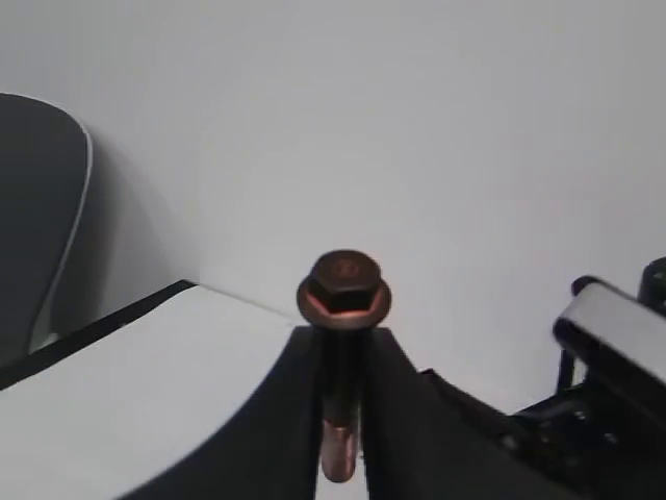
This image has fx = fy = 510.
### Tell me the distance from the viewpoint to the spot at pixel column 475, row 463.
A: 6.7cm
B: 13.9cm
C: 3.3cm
A

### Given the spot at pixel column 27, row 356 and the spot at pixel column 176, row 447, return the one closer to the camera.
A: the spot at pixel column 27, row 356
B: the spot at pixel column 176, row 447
B

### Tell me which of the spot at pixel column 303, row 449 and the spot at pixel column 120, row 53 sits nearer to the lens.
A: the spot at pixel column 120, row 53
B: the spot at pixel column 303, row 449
B

